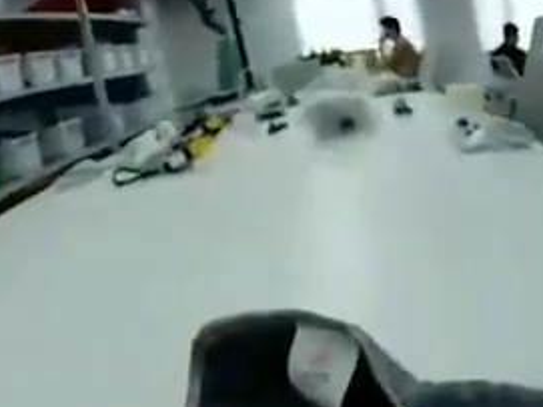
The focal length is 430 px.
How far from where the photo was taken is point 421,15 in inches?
187.73

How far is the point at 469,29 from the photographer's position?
15.337ft

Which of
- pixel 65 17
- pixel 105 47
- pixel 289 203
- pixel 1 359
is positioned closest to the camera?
pixel 1 359

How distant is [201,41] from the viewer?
5027mm

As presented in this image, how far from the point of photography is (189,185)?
27.39 inches

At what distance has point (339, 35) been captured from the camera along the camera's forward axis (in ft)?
16.552

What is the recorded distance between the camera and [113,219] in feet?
1.959

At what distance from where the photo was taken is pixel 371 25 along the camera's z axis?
16.189 feet

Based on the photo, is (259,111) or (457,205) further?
(259,111)

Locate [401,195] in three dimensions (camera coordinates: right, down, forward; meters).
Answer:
(0.139, -0.011, 0.441)

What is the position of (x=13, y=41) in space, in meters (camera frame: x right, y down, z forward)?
(-1.952, -1.331, 2.662)

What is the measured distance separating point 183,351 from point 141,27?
4.603 meters

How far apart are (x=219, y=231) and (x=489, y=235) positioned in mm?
267

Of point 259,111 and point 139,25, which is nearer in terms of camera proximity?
point 259,111

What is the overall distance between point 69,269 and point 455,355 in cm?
40.6

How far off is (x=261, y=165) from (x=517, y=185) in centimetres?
42.8

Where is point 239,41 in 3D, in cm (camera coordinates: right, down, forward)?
(-14.8, -76.5, 188.9)

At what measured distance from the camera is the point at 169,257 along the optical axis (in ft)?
1.318

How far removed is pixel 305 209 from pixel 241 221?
70 millimetres

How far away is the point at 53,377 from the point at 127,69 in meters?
3.844

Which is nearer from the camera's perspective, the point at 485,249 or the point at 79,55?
the point at 485,249

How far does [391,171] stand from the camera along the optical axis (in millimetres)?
545

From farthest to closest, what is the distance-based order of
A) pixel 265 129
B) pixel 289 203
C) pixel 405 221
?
pixel 265 129 → pixel 289 203 → pixel 405 221
